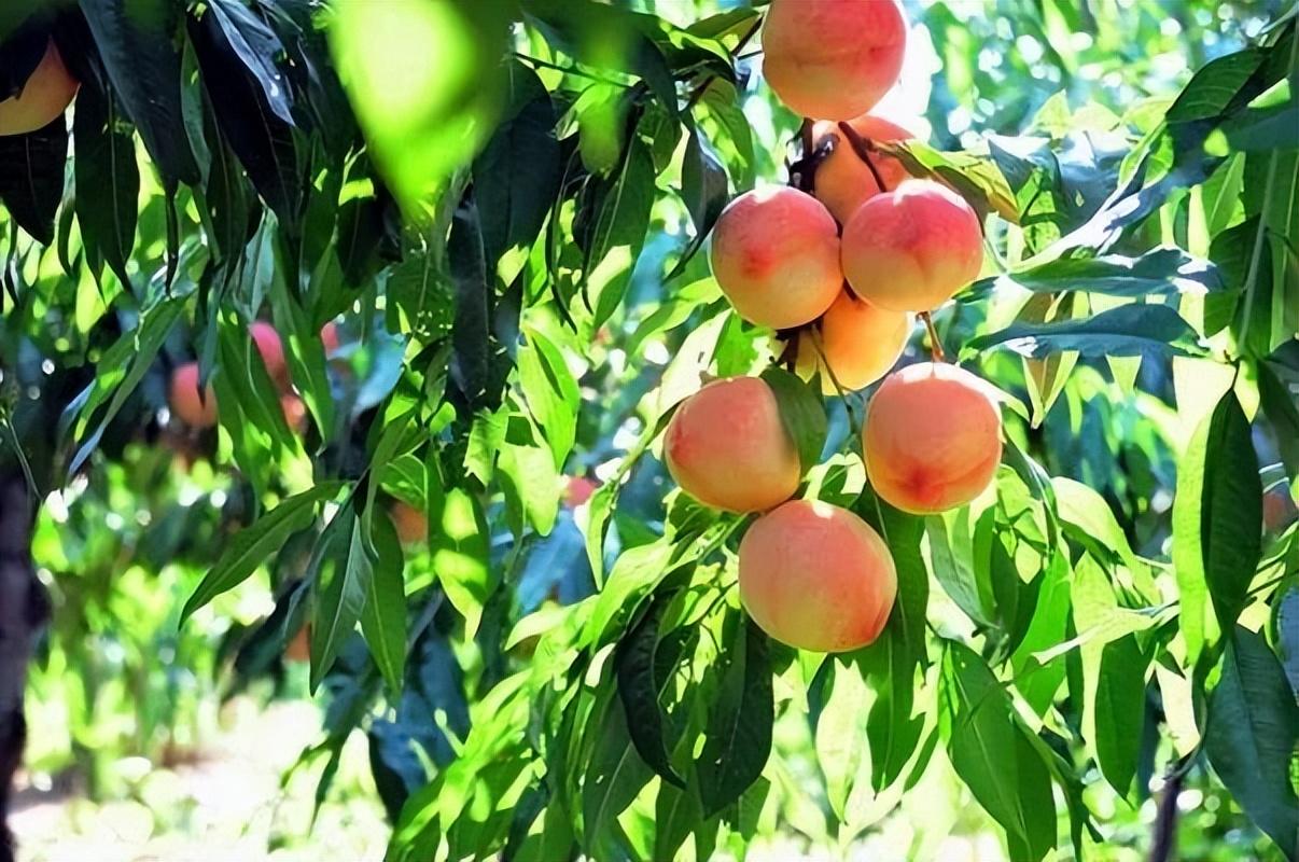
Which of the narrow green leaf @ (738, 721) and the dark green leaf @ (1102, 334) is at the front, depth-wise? The dark green leaf
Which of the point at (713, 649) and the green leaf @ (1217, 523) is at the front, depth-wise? The green leaf @ (1217, 523)
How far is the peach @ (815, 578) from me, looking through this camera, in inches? Approximately 45 inches
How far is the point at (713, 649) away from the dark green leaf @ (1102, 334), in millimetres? Approximately 337 millimetres
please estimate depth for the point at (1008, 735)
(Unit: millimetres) Approximately 1231 millimetres
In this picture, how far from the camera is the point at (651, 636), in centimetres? Approximately 122 centimetres
